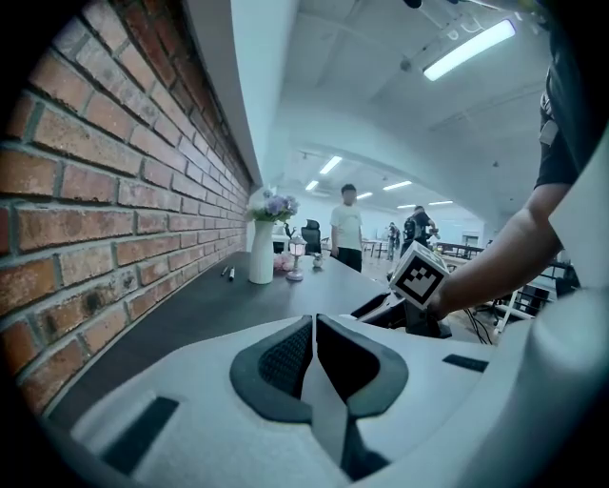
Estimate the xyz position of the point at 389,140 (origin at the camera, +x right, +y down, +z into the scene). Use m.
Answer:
(1.317, -1.690, 1.855)

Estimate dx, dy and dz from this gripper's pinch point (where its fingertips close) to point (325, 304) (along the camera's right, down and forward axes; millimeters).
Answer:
(45, 131, 311)

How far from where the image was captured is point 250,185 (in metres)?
1.429

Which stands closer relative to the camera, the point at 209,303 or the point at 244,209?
the point at 209,303

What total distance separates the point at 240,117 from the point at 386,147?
231.7cm

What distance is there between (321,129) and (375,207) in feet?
11.319

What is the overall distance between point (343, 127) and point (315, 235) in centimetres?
173.6

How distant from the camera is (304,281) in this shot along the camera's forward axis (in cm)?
60.2

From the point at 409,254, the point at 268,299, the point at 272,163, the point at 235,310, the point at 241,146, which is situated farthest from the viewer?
the point at 272,163

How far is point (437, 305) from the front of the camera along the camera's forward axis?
0.150 metres

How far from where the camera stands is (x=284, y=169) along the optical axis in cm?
154.0

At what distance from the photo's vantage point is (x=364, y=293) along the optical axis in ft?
1.721

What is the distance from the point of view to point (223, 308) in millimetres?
325

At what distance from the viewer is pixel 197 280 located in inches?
17.70

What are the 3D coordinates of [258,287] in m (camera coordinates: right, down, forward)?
(-0.180, 0.154, 0.490)

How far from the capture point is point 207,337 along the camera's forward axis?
217 mm

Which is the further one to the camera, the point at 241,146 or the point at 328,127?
the point at 328,127

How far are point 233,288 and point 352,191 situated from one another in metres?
1.874

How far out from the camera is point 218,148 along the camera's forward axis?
1.750 ft

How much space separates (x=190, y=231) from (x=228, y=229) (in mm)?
471

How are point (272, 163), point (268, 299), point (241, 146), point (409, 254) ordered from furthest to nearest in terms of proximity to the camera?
point (272, 163)
point (241, 146)
point (268, 299)
point (409, 254)

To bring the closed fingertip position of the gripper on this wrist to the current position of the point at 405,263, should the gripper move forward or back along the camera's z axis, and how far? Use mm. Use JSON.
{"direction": "forward", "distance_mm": 66}

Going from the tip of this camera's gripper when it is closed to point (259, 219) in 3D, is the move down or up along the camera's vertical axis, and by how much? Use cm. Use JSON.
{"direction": "up", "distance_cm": 14.3}

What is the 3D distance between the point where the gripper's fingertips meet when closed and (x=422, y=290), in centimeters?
15.8

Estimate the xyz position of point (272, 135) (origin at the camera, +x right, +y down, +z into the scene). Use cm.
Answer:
(-43.3, -131.5, 147.1)

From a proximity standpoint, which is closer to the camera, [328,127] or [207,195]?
[207,195]

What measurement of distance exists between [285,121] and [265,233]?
1.842 metres
